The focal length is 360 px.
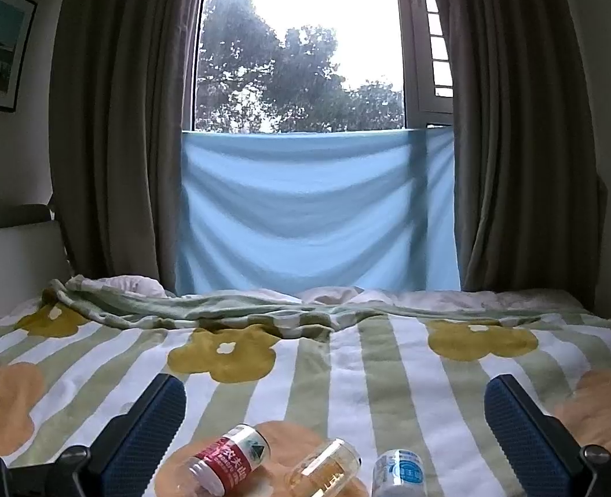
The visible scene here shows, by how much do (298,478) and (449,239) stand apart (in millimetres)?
1100

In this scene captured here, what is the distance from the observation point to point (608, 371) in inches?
17.30

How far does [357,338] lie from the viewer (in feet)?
2.455

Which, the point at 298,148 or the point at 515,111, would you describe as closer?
the point at 515,111

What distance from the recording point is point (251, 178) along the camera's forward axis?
1.303 m

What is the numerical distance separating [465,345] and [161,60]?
4.269 ft

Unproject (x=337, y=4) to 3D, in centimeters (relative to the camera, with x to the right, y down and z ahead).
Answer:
(11.1, -103.0, 124.0)

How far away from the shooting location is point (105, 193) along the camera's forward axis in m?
1.138

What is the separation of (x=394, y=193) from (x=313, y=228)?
0.323 meters

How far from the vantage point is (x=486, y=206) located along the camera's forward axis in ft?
3.420

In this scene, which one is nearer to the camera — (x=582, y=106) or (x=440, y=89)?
(x=582, y=106)

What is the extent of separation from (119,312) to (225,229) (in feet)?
1.803

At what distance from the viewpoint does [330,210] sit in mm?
1295

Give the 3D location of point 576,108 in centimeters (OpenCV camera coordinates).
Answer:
(94.2, -52.8, 92.4)

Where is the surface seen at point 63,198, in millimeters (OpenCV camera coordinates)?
(-949, -212, 1154)

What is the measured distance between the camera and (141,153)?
3.604 ft

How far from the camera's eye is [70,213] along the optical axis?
1160mm

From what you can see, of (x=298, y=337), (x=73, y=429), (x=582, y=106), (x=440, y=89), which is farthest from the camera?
(x=440, y=89)

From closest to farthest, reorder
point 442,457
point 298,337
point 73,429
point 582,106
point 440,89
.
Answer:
point 442,457, point 73,429, point 298,337, point 582,106, point 440,89

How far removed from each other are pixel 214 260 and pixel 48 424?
0.953m

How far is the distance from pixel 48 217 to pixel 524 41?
1.902 metres

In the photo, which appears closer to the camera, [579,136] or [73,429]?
[73,429]

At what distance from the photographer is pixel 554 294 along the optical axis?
940 mm
